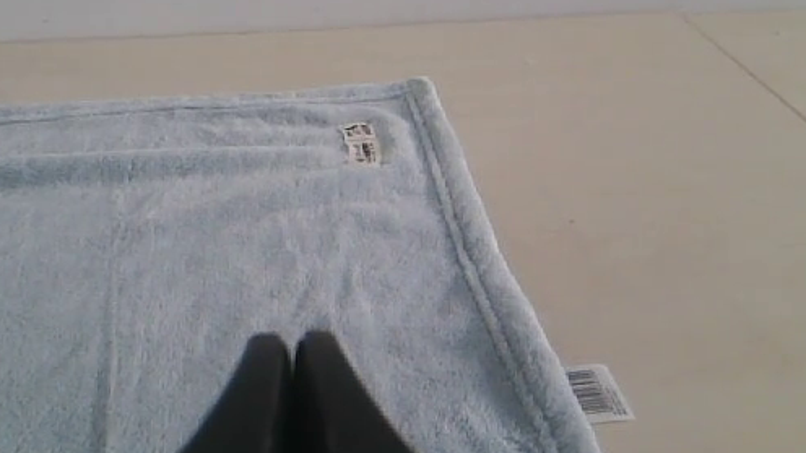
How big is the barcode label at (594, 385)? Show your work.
Actual size ≈ 2.7 cm
Edge pixels: (585, 366), (612, 421)
Size in the image = sqrt((612 - 585)^2 + (421 - 366)^2) = 61 px
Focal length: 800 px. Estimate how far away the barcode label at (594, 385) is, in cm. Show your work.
Distance = focal length * actual size / size in the image = 800 * 2.7 / 61 = 35.4 cm
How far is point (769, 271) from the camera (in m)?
0.405
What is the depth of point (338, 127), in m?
0.534
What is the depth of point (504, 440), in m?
0.323
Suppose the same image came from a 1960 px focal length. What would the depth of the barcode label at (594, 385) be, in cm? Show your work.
Distance = focal length * actual size / size in the image = 1960 * 2.7 / 61 = 86.8 cm
